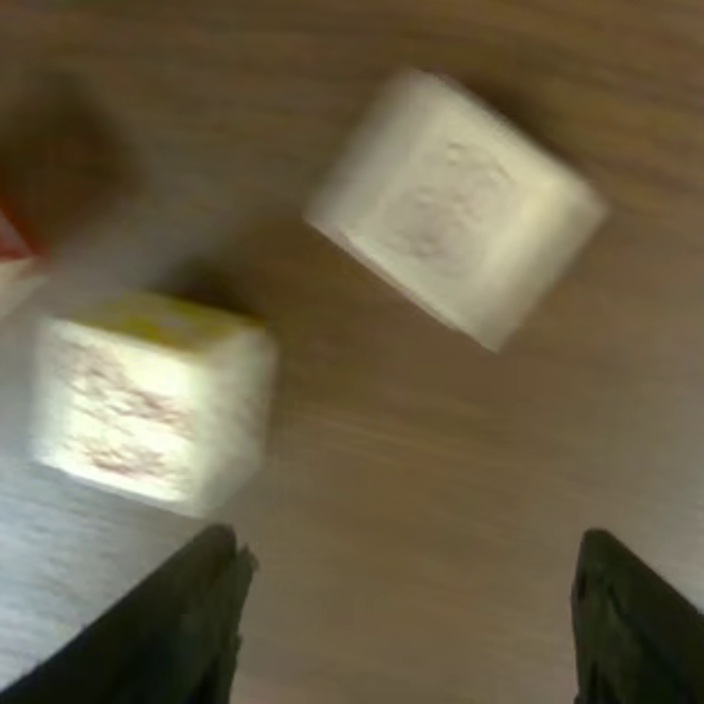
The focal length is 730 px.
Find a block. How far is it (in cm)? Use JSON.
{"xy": [156, 363], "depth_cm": 13.5}
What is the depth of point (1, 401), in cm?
18.1
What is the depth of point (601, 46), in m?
0.139
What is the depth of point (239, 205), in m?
0.159
